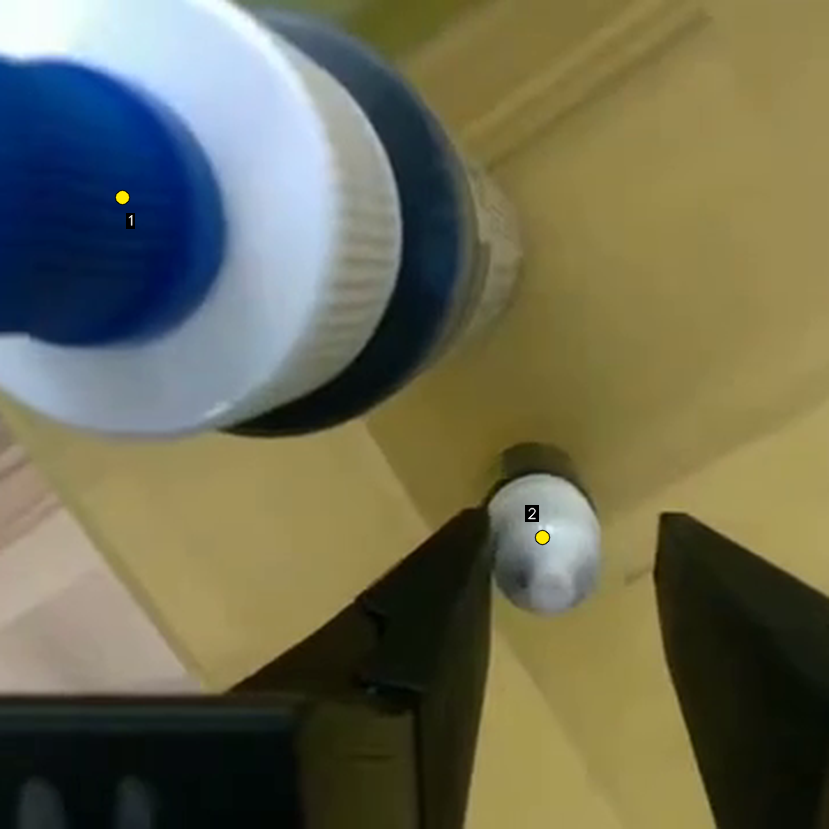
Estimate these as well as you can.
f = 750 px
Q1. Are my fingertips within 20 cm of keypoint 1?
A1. yes

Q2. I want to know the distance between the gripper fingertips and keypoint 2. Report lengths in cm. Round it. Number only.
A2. 1

